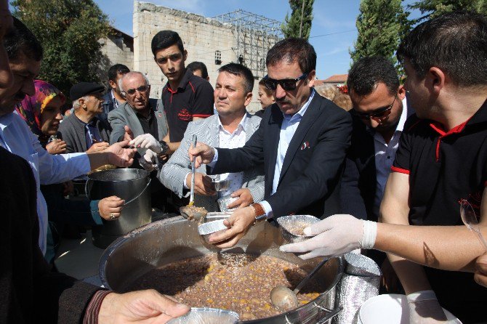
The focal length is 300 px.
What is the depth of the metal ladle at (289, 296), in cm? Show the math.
Edge pixels: (270, 293), (328, 259)
Physical size ≈ 32.5 cm
Size in pixels = sqrt((328 - 270)^2 + (293 - 259)^2) = 67 px
Depth = focal length * physical size / size in pixels = 300 * 32.5 / 67 = 145.5 cm
